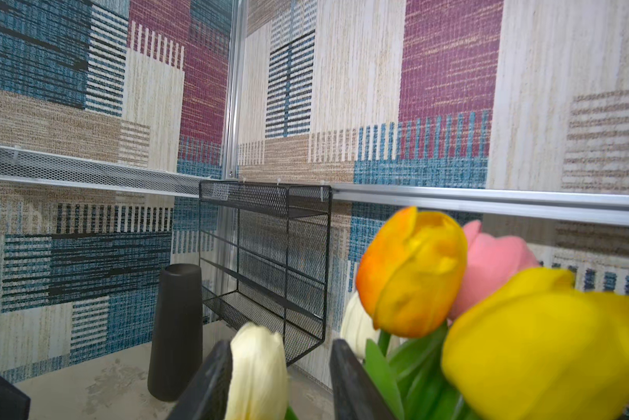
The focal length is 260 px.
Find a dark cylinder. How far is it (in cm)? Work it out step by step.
Location: (176, 359)
Opposite edges: (153, 329), (202, 335)
Size in pixels = √((202 - 153)² + (335 - 329)²) = 49 px
Actual size ≈ 8.5 cm
Depth = focal length · actual size / size in pixels = 260 · 8.5 / 49 = 45.1 cm
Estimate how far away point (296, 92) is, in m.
0.63
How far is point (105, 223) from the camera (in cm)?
61.2
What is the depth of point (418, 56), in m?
0.43
